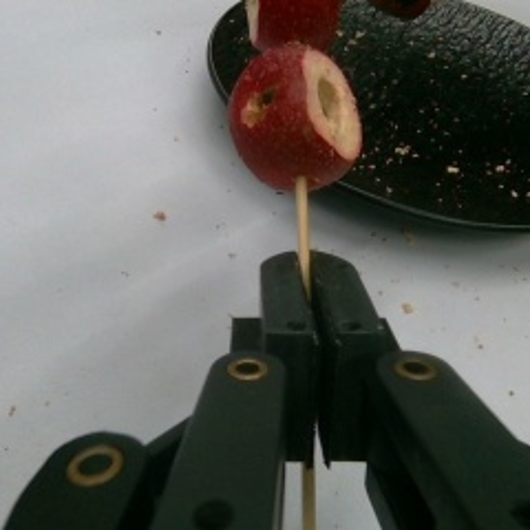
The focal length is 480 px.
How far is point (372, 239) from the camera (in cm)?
18.8
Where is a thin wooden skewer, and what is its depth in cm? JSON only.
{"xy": [301, 179], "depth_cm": 9.7}
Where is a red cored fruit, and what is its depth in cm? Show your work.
Pixel: (294, 122)
Edge pixels: (270, 49), (316, 187)
Size in pixels = sqrt((316 - 270)**2 + (187 - 49)**2) = 145 px
Real size ~ 2.8 cm
Distance = focal length * real size / size in pixels = 480 * 2.8 / 145 = 9.3 cm
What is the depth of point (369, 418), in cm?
7.6
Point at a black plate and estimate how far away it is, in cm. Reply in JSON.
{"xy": [506, 149], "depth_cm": 22.2}
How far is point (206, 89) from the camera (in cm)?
24.0
